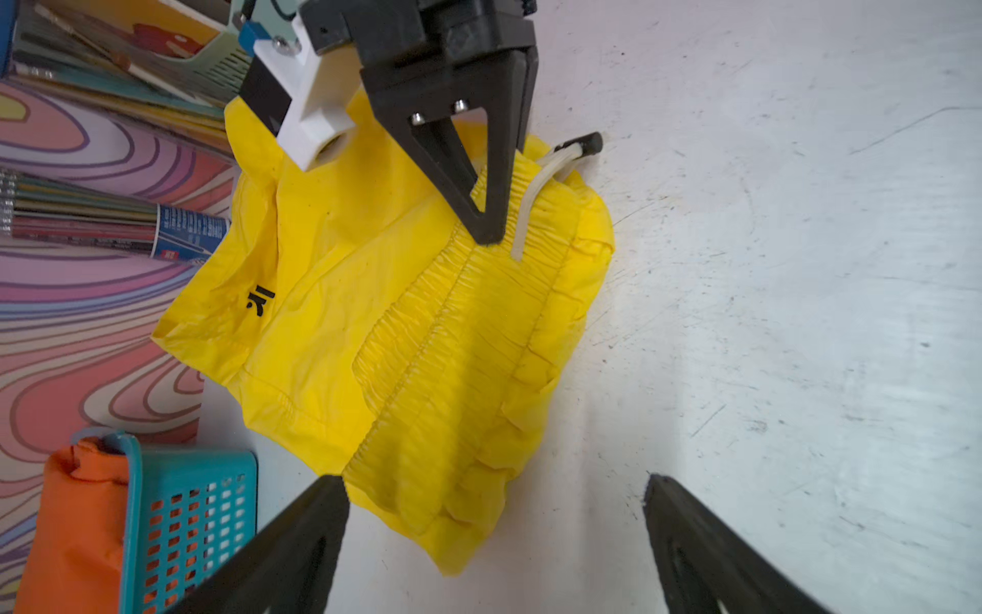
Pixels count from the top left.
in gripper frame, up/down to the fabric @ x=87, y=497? 15.8 centimeters down
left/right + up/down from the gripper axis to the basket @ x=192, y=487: 27.2 centimeters left and 19.3 centimeters down
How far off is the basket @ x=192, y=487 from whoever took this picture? about 31.1 centimeters
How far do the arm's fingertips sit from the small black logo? about 35.4 centimeters
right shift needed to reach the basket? no
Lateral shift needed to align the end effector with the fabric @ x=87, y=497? 31.4 centimeters left
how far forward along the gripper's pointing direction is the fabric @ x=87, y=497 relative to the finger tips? about 11.0 centimeters
